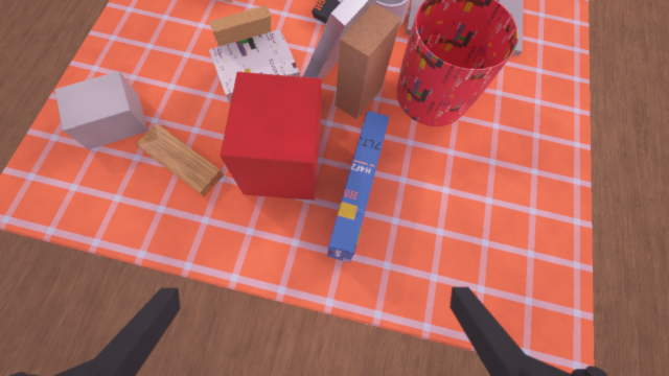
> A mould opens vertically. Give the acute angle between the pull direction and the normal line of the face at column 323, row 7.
Approximately 18°
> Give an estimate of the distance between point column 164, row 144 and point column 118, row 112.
Approximately 5.3 cm
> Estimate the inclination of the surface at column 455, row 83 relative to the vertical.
Approximately 1°
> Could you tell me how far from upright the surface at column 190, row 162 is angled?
Approximately 90°
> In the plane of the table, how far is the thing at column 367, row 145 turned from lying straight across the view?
Approximately 75°
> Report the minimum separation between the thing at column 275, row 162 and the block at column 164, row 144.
Approximately 2.4 cm
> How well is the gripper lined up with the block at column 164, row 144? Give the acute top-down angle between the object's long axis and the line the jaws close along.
Approximately 36°
